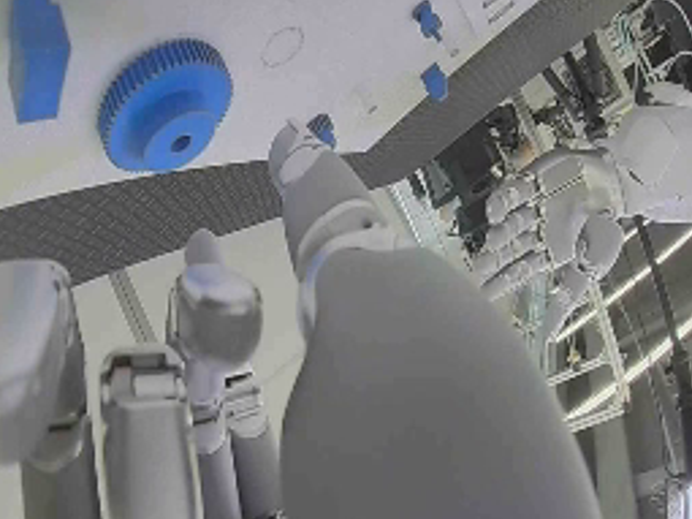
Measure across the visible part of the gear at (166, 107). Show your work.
Physical size ≈ 5.7 cm
Opposite edges: (112, 161), (218, 56)
Size in the image = sqrt((218 - 112)^2 + (161 - 56)^2) = 149 px
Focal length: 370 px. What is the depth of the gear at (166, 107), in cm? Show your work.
Distance from the camera = focal length * physical size / size in the image = 370 * 5.7 / 149 = 14.2 cm
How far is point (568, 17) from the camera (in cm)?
35.5
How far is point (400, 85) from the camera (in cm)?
30.4
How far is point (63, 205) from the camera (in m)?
0.176
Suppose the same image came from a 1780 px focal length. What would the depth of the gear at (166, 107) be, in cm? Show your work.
Distance from the camera = focal length * physical size / size in the image = 1780 * 5.7 / 149 = 68.1 cm
